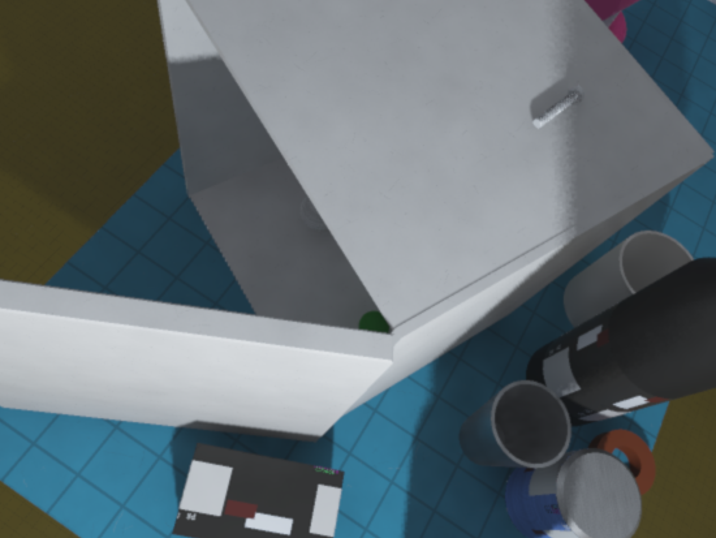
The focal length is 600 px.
Of the two, the can at (576, 500) and the ball at (374, 322), the one nearest the camera is the can.
The real-world distance between the surface at (240, 171) and the cup at (518, 427) is approximately 38.2 centimetres.
Weighing the box at (259, 503) against the cup at (518, 427) for camera distance, the nearer is the box.
The range from the camera to the surface at (379, 425) is 57.7 centimetres.
Between the surface at (228, 181) and the surface at (624, 482), the nearer to the camera turns out to be the surface at (624, 482).
The vector from the can at (576, 500) to the surface at (504, 410) has a length of 11.3 centimetres.
The box at (259, 503) and the ball at (374, 322) sit about 19.3 centimetres from each other.
